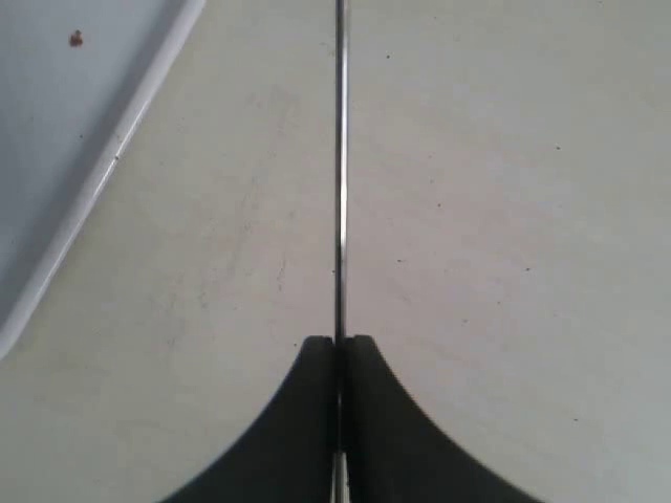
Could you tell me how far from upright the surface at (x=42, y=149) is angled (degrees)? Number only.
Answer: 90
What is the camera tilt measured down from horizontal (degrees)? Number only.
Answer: 85
